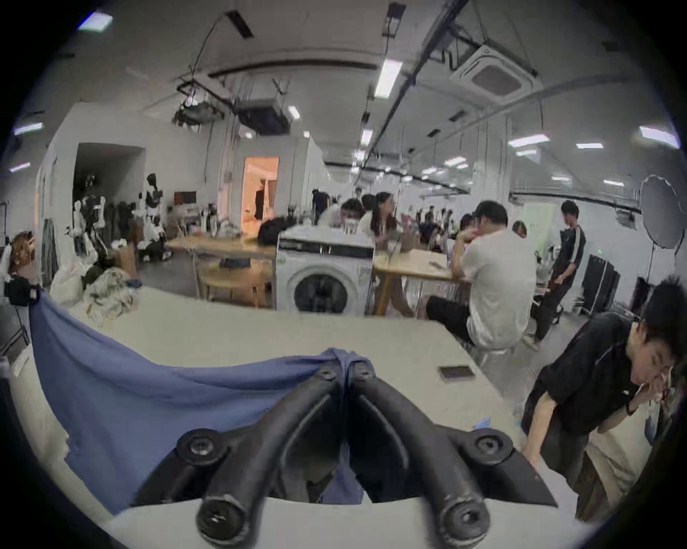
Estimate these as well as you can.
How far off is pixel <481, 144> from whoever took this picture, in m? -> Approximately 4.439 metres
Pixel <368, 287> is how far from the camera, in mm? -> Approximately 1258 millimetres
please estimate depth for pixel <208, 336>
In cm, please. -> Approximately 63.0 centimetres
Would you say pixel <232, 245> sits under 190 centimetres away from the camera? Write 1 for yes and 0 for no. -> 1
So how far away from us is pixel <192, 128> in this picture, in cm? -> Approximately 378.2 centimetres
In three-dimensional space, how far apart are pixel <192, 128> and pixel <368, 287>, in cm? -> Approximately 679.8 centimetres
